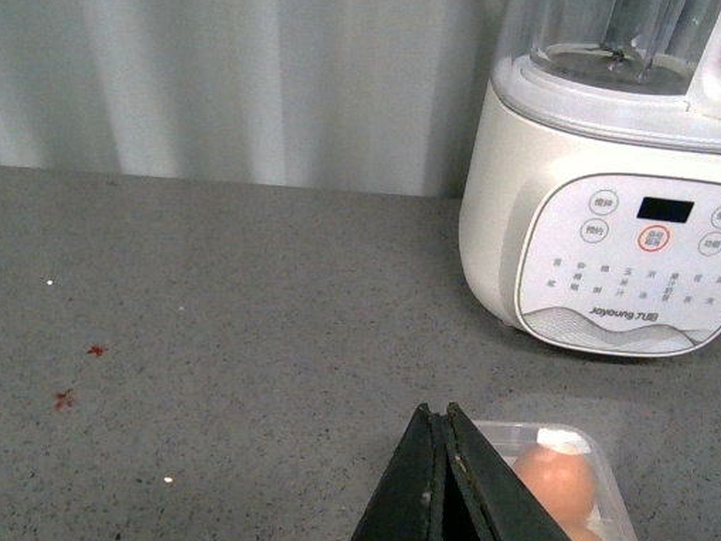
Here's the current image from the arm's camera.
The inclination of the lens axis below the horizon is 31°.
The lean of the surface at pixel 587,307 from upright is 2°.
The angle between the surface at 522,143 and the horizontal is 86°.
